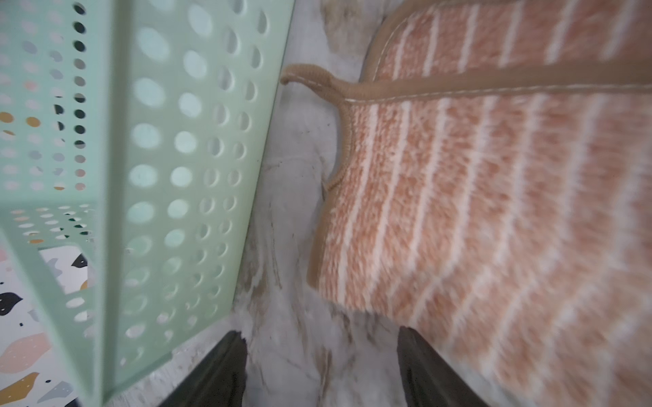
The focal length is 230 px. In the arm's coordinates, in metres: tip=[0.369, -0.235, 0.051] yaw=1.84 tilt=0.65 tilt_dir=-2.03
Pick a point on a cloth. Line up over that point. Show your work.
Cloth: at (494, 211)
Going straight down, the gripper lands at: (351, 305)
Error right in the image ≈ 0.059 m
Error up in the image ≈ 0.050 m
Image right, in the arm's axes = (cos(yaw), sin(yaw)) = (cos(1.84), sin(1.84)) = (-0.266, 0.964)
Image up, in the arm's axes = (-sin(yaw), cos(yaw)) = (-0.964, -0.266)
Move = error right * image right + error up * image up = 0.059 * (-0.266, 0.964) + 0.050 * (-0.964, -0.266) = (-0.064, 0.044) m
New position = tip + move = (0.369, -0.235) + (-0.064, 0.044) = (0.305, -0.191) m
Length of the move = sqrt((-0.064)^2 + 0.044^2) = 0.078 m
Lined up already (within 0.02 m)? 0.078 >= 0.02, so no
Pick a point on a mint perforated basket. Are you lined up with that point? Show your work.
Mint perforated basket: at (177, 176)
Going straight down, the gripper lands at: (351, 305)
Error right in the image ≈ -0.053 m
Error up in the image ≈ 0.063 m
Image right, in the arm's axes = (cos(yaw), sin(yaw)) = (cos(1.84), sin(1.84)) = (-0.266, 0.964)
Image up, in the arm's axes = (-sin(yaw), cos(yaw)) = (-0.964, -0.266)
Move = error right * image right + error up * image up = -0.053 * (-0.266, 0.964) + 0.063 * (-0.964, -0.266) = (-0.047, -0.068) m
New position = tip + move = (0.369, -0.235) + (-0.047, -0.068) = (0.322, -0.303) m
Length of the move = sqrt((-0.047)^2 + (-0.068)^2) = 0.083 m
Lined up (within 0.02 m)? 0.083 >= 0.02, so no
